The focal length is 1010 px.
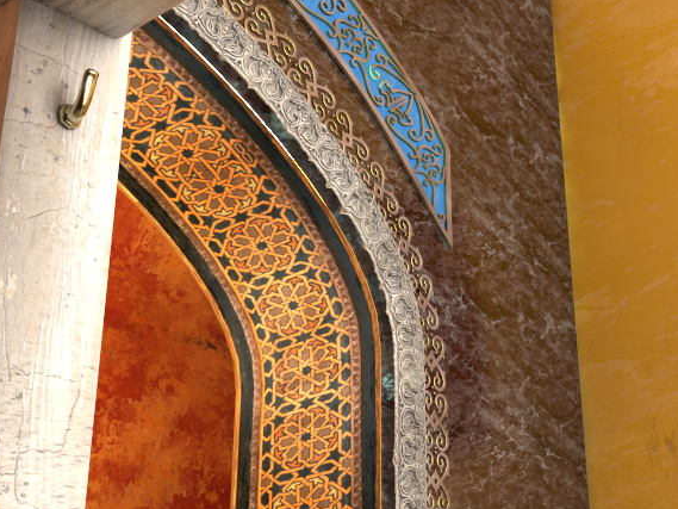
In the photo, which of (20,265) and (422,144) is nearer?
(20,265)

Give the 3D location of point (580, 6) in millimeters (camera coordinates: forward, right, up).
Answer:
(8079, 1889, 2019)

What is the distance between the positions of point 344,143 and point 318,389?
1386 millimetres

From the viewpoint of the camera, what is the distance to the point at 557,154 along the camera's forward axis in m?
7.71

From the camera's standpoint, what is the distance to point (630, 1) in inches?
304

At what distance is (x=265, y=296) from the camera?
621 cm

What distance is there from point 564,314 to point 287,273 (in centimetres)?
219

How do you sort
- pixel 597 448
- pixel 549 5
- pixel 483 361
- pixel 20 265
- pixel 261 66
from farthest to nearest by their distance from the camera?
1. pixel 549 5
2. pixel 597 448
3. pixel 483 361
4. pixel 261 66
5. pixel 20 265

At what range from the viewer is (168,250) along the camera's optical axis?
8818 mm

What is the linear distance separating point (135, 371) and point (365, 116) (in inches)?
133

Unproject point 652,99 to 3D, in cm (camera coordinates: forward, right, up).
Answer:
(730, 227, 117)

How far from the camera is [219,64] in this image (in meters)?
5.40

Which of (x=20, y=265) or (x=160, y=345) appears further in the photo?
(x=160, y=345)

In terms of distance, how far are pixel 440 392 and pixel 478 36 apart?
9.09 feet

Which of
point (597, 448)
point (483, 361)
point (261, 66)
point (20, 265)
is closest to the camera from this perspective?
point (20, 265)

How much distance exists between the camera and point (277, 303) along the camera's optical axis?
20.2ft

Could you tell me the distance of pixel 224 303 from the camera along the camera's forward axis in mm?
6407

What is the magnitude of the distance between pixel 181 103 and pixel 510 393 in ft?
8.62

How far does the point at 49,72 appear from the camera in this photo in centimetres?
199

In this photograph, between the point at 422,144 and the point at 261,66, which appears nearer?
the point at 261,66

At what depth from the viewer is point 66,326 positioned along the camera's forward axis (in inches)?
73.6

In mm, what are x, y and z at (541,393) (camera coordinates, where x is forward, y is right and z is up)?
(6674, 1340, -933)

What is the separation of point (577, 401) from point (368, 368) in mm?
2004
